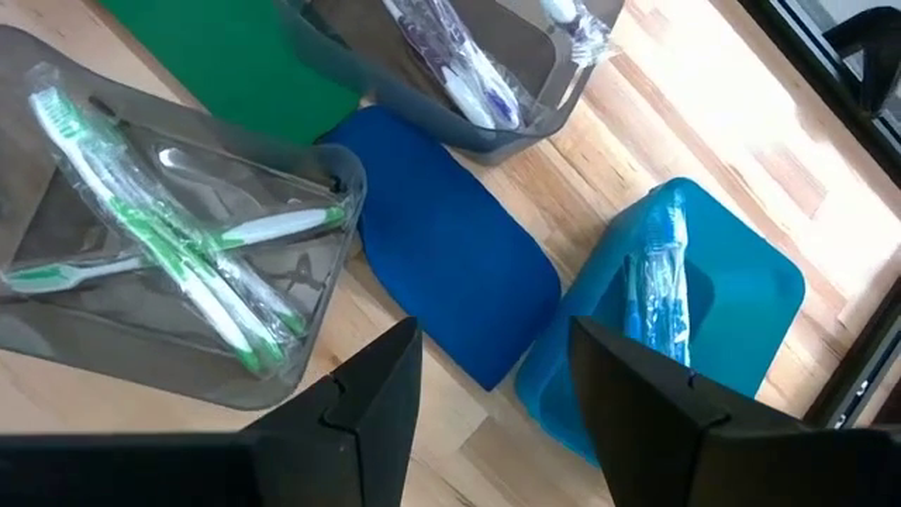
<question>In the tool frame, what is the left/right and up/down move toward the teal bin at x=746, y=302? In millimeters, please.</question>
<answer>Shift 205 mm to the right and 99 mm down.</answer>
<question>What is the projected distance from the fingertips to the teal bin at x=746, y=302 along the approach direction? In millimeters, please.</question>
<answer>About 212 mm along the axis.</answer>
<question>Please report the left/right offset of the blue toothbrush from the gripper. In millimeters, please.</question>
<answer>That's 124 mm to the right.</answer>
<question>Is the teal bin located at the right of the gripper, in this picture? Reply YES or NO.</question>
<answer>YES</answer>
